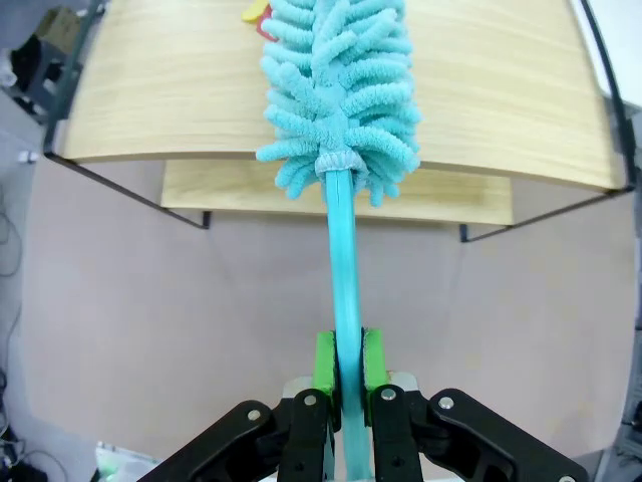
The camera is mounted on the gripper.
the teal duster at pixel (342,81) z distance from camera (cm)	13.6
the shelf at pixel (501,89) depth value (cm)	19.9
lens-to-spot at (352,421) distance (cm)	12.8
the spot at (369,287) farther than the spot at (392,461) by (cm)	44.9
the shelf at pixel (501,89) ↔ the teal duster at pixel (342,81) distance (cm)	12.7
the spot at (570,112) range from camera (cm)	19.7
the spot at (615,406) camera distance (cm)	50.1
